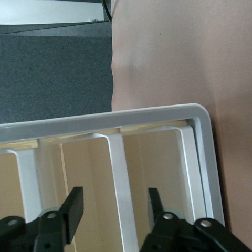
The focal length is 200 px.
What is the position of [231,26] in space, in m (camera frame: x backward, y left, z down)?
(-0.154, -0.080, -0.076)

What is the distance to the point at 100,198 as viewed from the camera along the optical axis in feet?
0.65

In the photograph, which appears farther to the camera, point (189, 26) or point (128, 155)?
point (189, 26)

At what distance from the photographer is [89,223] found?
0.22 meters

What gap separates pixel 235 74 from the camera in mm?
155

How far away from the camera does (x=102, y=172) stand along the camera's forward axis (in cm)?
17.3

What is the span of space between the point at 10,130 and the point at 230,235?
0.14 m

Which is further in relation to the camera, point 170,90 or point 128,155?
point 170,90

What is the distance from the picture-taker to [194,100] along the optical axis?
0.687 feet

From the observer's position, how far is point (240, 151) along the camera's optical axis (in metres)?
0.16

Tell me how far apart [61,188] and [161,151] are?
0.327 ft

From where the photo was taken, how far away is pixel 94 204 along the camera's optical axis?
0.712ft

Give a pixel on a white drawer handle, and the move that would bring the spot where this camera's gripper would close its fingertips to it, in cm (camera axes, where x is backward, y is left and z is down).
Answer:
[118,178], offset (0.0, -0.3, -2.2)

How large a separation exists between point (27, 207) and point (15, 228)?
4.3 cm

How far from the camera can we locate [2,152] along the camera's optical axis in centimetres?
14.6

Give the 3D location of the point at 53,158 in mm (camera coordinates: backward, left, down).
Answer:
(-182, 65, 29)

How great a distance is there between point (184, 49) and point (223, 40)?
5.8 cm

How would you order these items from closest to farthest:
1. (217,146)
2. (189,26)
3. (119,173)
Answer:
(119,173) → (217,146) → (189,26)
